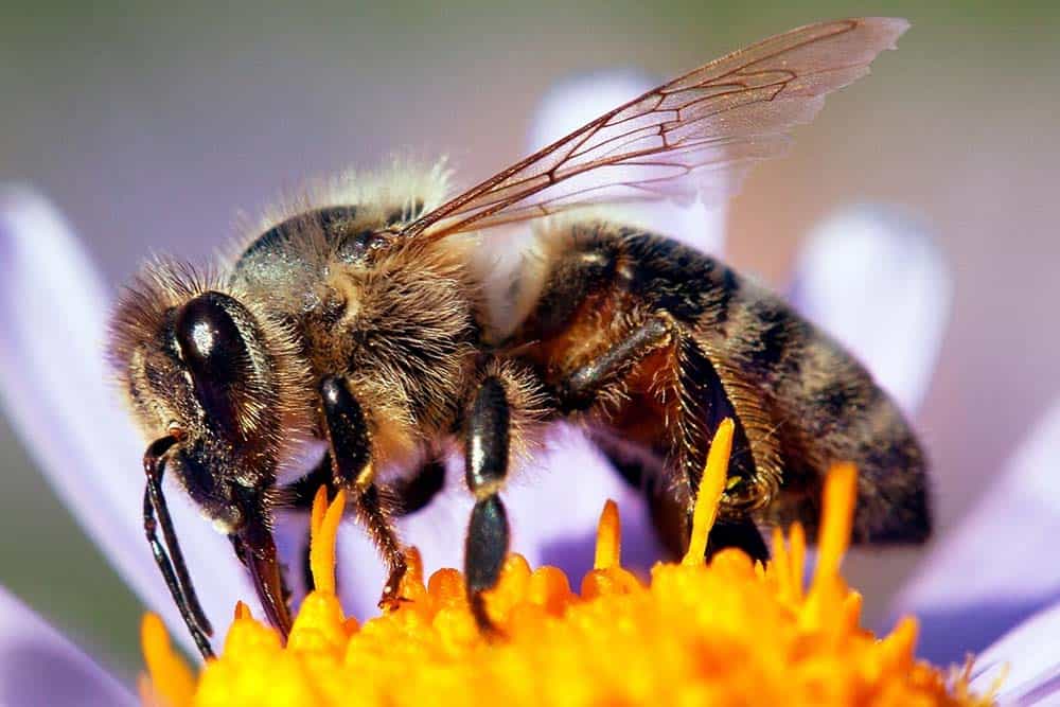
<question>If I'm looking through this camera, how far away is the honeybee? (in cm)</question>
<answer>4.1</answer>
